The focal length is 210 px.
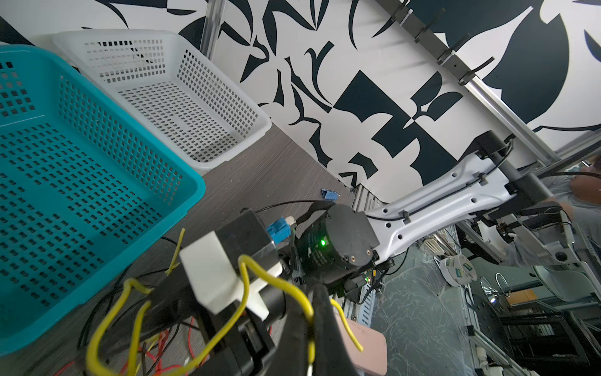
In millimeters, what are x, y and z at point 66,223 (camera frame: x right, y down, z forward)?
(-363, 60, 317)

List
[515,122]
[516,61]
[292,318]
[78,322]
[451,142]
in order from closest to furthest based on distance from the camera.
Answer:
1. [292,318]
2. [78,322]
3. [516,61]
4. [515,122]
5. [451,142]

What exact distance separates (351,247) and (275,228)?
80mm

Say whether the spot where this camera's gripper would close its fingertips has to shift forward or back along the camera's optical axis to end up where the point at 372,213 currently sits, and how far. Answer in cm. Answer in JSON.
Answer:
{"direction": "forward", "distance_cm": 18.1}

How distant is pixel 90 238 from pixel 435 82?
797mm

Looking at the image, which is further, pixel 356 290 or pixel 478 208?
pixel 356 290

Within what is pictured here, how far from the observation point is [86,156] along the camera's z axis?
374 millimetres

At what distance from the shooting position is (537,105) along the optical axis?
1.675 feet

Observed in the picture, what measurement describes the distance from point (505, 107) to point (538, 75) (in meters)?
0.079

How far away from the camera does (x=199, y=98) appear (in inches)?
23.32

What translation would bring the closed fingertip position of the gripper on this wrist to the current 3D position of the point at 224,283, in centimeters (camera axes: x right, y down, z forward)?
(-4.2, -0.2, 1.2)

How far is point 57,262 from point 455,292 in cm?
110.7

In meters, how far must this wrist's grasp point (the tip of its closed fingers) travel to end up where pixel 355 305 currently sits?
0.512

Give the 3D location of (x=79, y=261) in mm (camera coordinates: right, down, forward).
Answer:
(-326, 108, 302)

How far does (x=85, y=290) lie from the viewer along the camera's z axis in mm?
228

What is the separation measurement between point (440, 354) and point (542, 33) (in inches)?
30.96

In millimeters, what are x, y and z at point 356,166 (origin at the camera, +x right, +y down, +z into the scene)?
(190, -51, 791)

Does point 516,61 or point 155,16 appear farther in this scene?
point 155,16

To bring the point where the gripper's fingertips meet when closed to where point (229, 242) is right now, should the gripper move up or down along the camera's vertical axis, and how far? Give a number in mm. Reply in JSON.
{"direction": "up", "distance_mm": 18}

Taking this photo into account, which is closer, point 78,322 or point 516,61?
point 78,322

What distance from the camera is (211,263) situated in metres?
0.112

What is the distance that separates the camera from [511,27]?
0.462 meters

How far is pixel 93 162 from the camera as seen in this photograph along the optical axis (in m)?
0.376

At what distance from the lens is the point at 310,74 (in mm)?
681

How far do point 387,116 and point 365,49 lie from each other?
193mm

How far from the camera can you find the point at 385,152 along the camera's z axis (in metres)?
0.723

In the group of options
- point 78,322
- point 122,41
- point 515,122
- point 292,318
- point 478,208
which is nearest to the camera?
point 292,318
